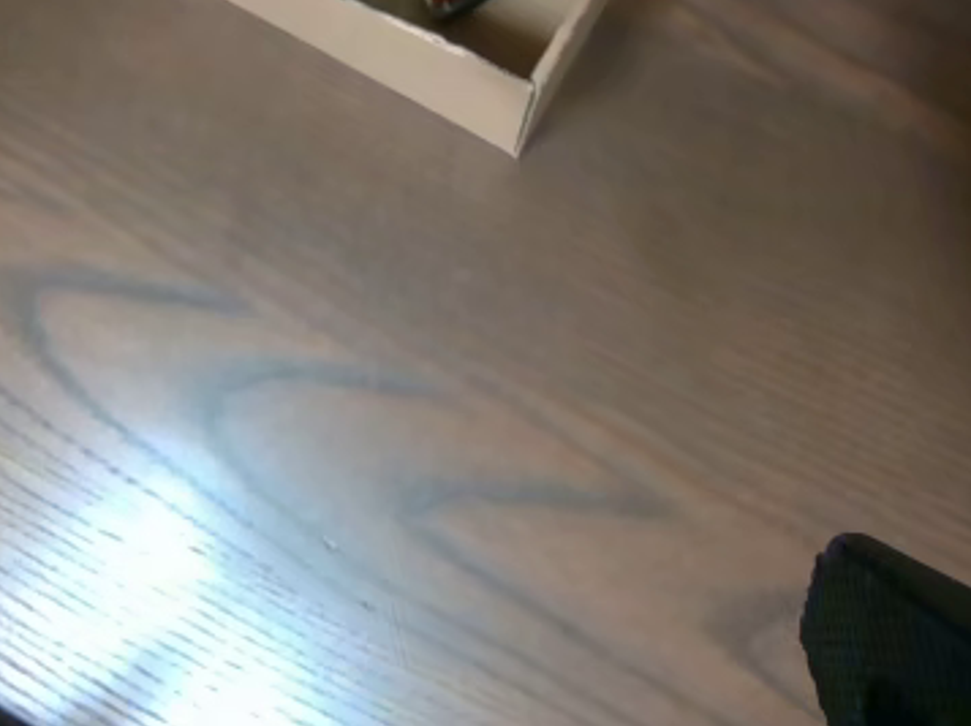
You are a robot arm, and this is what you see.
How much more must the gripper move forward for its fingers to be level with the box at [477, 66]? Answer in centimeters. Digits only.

20.7

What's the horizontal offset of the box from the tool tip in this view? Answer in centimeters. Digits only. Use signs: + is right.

+2.9

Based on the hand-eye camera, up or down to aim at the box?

up

